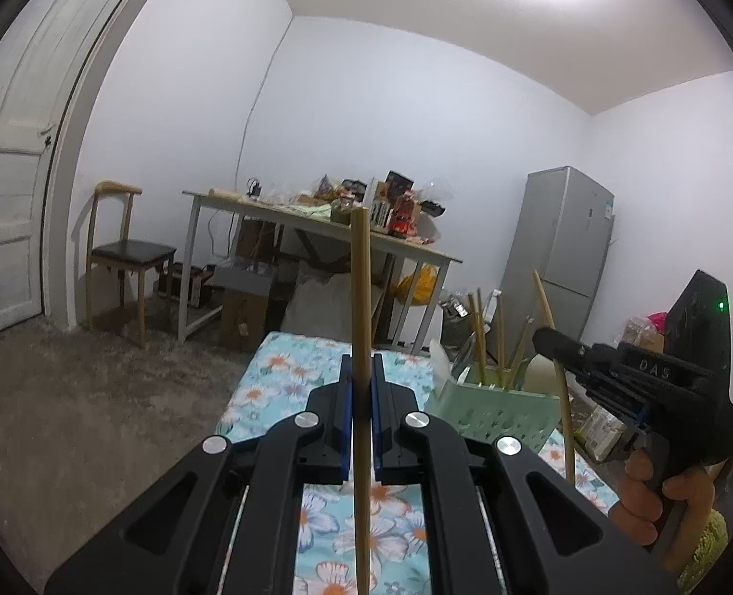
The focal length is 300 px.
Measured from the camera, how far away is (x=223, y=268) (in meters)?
1.28

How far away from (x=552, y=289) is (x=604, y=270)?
0.66 metres

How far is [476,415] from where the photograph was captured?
0.28m

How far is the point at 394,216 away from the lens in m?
1.55

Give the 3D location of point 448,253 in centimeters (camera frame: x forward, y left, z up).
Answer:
(238.4, -68.2, 36.7)

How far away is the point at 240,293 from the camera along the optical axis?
4.336 ft

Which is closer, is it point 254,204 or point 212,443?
point 212,443

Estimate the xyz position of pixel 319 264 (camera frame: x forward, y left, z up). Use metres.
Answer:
(2.066, 0.333, 0.231)

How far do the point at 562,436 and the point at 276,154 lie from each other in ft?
8.45

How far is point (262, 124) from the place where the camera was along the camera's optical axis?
215.4cm

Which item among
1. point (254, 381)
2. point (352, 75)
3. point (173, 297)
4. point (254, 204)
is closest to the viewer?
point (254, 381)

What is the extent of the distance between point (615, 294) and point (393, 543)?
96.02 inches

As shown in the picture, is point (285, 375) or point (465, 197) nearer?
point (285, 375)

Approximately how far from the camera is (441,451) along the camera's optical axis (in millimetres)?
67

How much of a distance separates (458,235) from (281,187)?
145.5cm

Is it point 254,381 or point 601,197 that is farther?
point 601,197

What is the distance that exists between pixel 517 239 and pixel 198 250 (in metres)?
2.55

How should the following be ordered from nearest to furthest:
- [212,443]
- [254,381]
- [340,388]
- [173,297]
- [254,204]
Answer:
1. [212,443]
2. [340,388]
3. [254,381]
4. [254,204]
5. [173,297]

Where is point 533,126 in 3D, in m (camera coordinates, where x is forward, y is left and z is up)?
(2.109, -1.579, 1.596)

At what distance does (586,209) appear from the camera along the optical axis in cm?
168.2

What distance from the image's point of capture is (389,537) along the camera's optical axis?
0.20 meters

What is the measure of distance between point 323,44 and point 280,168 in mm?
1328

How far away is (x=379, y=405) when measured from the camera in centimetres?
8.9
